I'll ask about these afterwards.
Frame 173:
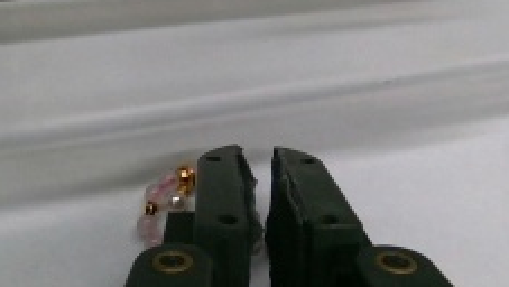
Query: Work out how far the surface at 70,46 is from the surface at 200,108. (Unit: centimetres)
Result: 3.5
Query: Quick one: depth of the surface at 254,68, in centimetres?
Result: 13.0
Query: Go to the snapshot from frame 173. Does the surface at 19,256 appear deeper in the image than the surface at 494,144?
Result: No.
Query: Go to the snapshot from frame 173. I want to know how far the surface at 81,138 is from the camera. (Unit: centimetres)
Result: 11.1
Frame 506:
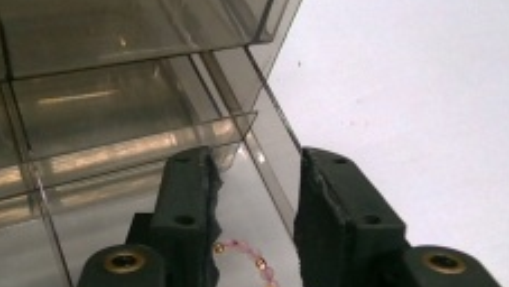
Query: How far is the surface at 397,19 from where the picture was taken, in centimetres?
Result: 30.4
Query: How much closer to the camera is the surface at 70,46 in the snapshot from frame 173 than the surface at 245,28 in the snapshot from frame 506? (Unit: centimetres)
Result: 2.8
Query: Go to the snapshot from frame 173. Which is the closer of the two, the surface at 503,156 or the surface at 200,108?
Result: surface at 200,108
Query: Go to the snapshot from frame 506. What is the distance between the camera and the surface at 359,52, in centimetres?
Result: 27.3
